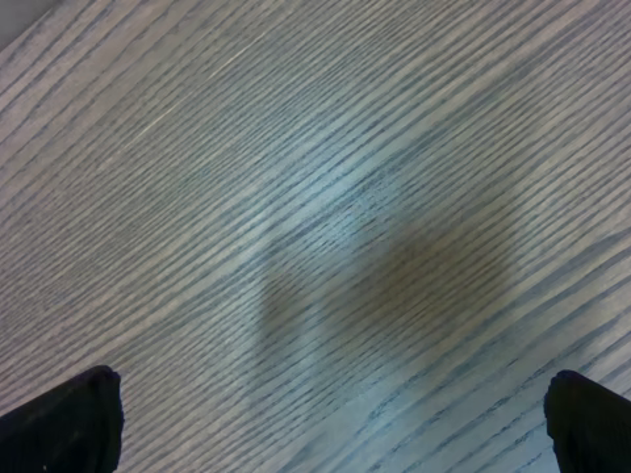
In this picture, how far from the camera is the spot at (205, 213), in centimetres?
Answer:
21
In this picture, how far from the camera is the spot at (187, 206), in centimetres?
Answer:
21
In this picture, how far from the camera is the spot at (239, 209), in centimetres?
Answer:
21
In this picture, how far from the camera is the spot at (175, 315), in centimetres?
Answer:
21
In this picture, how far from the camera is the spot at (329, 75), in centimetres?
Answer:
20
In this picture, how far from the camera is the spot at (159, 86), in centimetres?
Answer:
21
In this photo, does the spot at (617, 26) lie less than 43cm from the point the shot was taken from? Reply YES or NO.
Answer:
YES
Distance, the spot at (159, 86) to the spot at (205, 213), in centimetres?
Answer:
7
